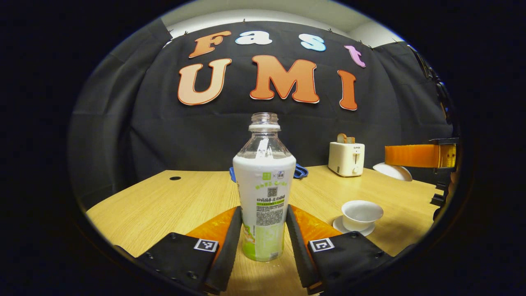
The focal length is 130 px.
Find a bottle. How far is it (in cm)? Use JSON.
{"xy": [264, 160], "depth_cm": 9.5}
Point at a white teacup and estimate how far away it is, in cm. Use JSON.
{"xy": [355, 220], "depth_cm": 14.3}
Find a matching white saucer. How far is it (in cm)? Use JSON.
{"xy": [337, 224], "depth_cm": 18.2}
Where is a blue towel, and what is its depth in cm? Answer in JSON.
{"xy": [302, 172], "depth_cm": 52.3}
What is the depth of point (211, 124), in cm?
57.6
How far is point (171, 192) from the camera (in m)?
0.33
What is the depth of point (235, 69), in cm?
54.4
